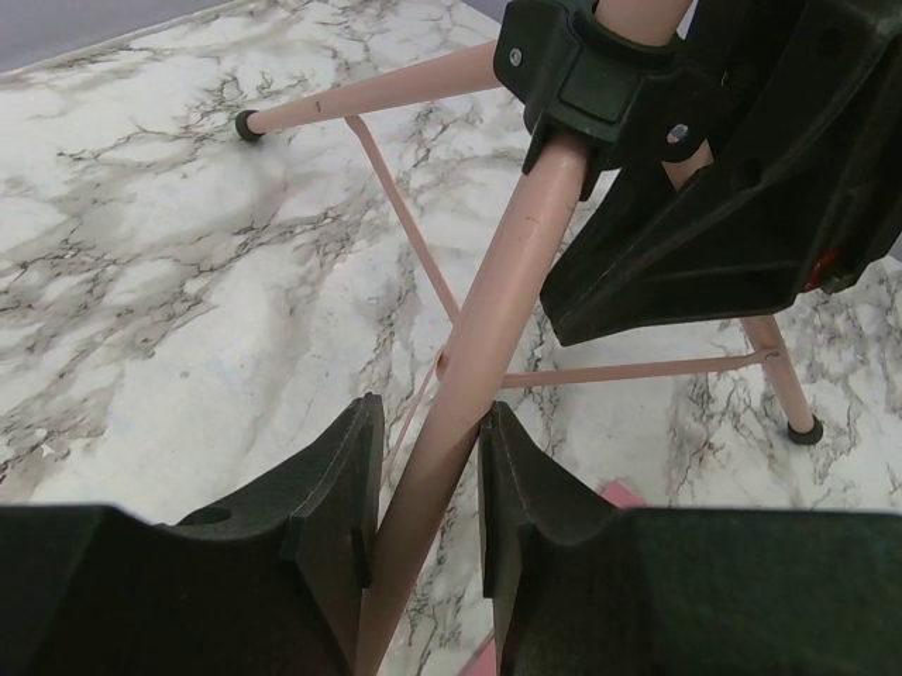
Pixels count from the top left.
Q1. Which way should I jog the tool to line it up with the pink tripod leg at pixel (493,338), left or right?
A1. right

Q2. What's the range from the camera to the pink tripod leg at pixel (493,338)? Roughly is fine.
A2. about 129 millimetres

